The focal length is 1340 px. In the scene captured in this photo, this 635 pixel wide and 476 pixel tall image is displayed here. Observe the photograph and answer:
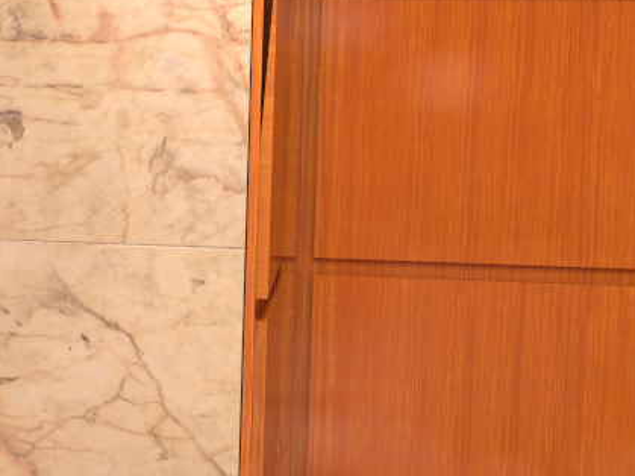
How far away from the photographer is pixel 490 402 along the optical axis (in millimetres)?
3977

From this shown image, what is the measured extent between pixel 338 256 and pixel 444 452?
0.65 m

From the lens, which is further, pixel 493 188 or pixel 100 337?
pixel 493 188

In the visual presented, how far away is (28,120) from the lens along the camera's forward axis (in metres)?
2.81

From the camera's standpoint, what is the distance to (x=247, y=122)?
281cm

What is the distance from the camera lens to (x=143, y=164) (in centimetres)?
282

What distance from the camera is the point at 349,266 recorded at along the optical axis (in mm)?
3971

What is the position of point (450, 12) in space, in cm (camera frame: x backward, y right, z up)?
(-390, 38, 64)

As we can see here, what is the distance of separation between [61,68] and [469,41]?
1.48 metres

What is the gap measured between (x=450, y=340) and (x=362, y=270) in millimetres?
320

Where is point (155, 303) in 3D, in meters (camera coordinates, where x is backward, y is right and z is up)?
(-2.84, -0.34, -0.14)

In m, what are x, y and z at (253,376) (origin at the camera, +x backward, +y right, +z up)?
(-2.89, -0.14, -0.30)

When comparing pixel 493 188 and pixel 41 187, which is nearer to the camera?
pixel 41 187

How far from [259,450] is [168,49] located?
880mm

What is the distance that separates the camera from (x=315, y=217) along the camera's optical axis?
3941 millimetres

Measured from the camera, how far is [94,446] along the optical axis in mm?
2860

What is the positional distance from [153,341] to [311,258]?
119 centimetres

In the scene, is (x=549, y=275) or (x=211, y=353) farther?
(x=549, y=275)

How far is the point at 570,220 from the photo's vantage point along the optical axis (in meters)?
3.94

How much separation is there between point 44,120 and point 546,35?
167 cm

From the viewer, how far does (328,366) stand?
3972 mm
